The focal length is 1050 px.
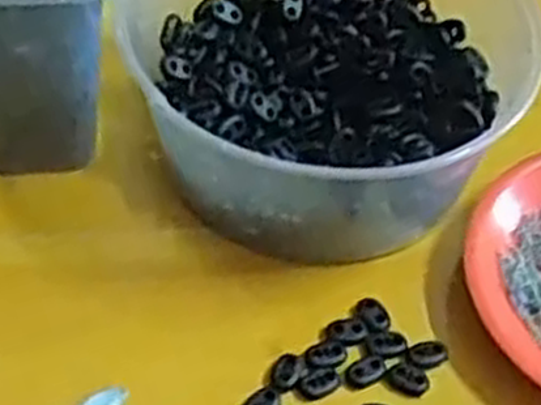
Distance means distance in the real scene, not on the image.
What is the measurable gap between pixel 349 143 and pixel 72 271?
176 mm

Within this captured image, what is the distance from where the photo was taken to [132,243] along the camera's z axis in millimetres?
584

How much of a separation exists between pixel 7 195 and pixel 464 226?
26.3 cm

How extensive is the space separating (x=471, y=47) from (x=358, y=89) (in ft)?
0.23

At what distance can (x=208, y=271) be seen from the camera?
1.891 ft

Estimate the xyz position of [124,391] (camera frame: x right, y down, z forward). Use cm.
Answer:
(-7.3, 9.4, 52.1)

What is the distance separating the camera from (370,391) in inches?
20.74

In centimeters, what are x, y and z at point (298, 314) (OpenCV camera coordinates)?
(1.5, 6.0, 55.9)

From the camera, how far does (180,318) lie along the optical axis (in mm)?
555

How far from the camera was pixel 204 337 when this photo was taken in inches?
21.49

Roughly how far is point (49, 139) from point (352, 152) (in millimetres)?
173

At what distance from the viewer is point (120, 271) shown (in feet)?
1.88

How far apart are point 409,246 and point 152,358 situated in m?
0.15

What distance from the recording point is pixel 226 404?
1.692ft

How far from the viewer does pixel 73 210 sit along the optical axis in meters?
0.60

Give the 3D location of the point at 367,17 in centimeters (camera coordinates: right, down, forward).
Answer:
(6.0, -11.3, 65.5)

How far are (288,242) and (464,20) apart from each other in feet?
0.58

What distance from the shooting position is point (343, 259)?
1.901 feet
